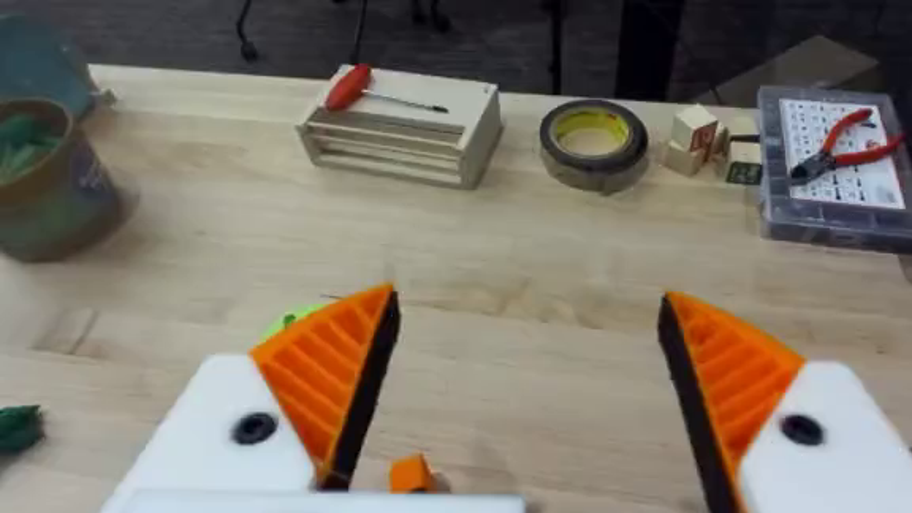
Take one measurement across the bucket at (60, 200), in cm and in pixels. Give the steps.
True size: about 14.4 cm
Edges: (61, 105), (61, 257)
Size in the image = 257 - 105 = 152 px
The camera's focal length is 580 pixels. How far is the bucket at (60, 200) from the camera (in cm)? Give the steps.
Distance = focal length * true size / size in the image = 580 * 14.4 / 152 = 54.9 cm
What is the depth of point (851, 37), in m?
2.21
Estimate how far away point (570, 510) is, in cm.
40.1
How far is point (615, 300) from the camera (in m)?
0.50
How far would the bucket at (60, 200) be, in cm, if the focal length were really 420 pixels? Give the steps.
Distance = focal length * true size / size in the image = 420 * 14.4 / 152 = 39.8 cm
